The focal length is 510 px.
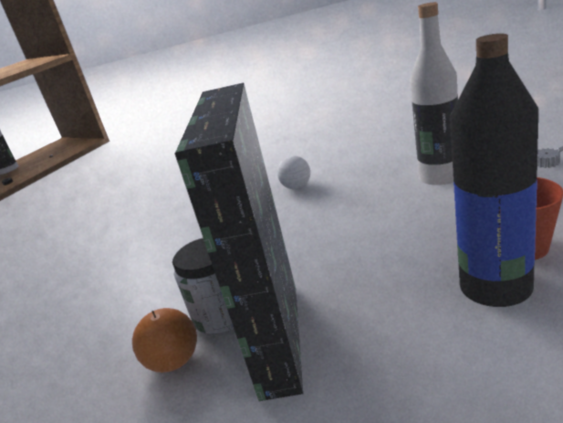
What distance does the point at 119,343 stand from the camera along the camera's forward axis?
710 mm

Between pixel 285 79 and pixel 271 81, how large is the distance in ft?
0.165

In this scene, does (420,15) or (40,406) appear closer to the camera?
(40,406)

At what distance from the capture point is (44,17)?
1437mm

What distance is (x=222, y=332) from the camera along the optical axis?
67.5 cm

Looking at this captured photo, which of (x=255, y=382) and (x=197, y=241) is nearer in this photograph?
(x=255, y=382)

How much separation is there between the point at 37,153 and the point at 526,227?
4.834ft

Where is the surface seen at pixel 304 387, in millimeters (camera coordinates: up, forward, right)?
(-199, 571, 26)

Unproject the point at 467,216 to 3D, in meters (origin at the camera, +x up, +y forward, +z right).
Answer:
(-0.006, 0.578, 0.213)

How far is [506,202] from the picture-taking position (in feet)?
1.787

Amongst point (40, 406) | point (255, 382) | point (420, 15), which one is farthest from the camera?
point (420, 15)

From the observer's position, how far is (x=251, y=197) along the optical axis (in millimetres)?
461

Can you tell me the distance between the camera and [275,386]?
556 millimetres

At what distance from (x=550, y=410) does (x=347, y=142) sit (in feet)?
2.572

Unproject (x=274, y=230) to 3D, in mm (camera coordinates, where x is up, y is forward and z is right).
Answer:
(-23, 596, -9)

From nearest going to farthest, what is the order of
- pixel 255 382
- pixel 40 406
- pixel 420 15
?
1. pixel 255 382
2. pixel 40 406
3. pixel 420 15

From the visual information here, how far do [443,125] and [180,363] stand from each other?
1.860 ft

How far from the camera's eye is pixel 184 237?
3.083ft

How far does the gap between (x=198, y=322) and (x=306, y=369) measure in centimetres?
16.6

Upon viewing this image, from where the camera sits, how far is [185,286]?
64.6cm

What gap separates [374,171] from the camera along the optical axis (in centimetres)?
101.2

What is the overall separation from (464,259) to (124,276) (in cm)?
55.4

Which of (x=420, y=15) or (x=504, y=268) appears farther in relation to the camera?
(x=420, y=15)
